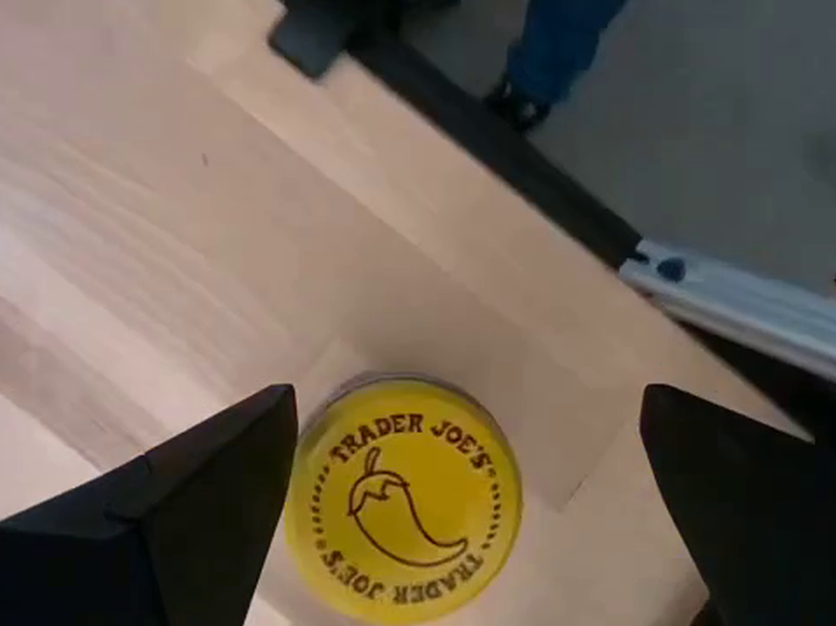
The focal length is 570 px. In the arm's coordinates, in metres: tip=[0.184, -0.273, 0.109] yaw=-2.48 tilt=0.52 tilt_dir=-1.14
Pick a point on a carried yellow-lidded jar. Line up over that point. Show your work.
Carried yellow-lidded jar: pixel (404, 503)
Where the gripper would land: (463, 418)
Error right in the picture: about -0.011 m
Error up in the picture: about -0.016 m
Picture right, in the arm's axes = (cos(yaw), sin(yaw)) = (cos(-2.48), sin(-2.48)) = (-0.789, -0.614)
Picture up, in the arm's axes = (-sin(yaw), cos(yaw)) = (0.614, -0.789)
Move = error right * picture right + error up * picture up = -0.011 * (-0.789, -0.614) + (-0.016) * (0.614, -0.789) = (-0.001, 0.019) m
New position = tip + move = (0.184, -0.273) + (-0.001, 0.019) = (0.183, -0.254) m
Length of the move = sqrt((-0.001)^2 + 0.019^2) = 0.019 m
Lined up already (within 0.02 m)? 0.019 < 0.02, so yes
